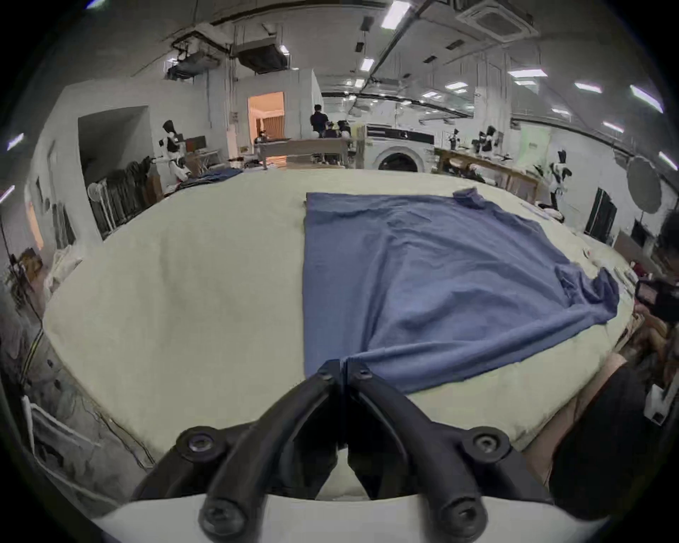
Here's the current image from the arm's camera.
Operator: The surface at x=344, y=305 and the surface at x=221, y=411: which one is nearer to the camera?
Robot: surface at x=221, y=411
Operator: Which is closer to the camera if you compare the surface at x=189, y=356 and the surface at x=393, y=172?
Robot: surface at x=189, y=356
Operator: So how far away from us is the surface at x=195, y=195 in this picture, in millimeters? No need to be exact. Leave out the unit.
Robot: 604
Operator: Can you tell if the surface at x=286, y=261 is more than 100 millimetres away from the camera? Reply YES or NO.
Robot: YES
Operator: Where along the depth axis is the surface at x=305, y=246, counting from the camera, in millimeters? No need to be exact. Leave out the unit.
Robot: 277
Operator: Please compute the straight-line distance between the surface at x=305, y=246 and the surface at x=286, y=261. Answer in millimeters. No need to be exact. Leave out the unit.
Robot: 38
